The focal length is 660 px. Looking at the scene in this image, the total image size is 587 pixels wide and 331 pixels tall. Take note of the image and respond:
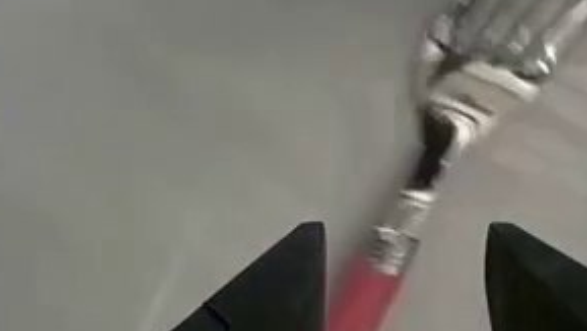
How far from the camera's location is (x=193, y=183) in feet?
0.585

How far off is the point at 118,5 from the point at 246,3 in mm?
30

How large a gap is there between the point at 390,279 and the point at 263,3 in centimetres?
8.0

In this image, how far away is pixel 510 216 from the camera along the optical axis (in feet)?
0.561

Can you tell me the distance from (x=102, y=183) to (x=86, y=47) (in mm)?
38

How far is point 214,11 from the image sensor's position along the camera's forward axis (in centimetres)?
15.6

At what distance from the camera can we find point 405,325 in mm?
193

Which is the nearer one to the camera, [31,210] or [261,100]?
[261,100]

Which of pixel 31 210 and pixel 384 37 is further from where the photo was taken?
pixel 31 210

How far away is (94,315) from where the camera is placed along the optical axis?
0.670ft

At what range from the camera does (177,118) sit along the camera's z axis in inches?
6.69

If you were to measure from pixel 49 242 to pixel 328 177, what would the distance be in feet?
0.268

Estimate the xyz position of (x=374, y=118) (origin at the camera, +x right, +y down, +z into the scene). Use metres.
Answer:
(0.020, -0.012, 0.163)

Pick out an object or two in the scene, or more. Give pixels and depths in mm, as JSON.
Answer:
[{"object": "pink handle", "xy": [362, 301], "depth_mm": 181}]

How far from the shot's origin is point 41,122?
0.576 ft

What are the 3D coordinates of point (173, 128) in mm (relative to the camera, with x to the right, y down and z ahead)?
(-30, -9, 171)

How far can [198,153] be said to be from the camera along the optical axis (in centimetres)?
17.4

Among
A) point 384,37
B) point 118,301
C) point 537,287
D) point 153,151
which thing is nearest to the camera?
point 537,287
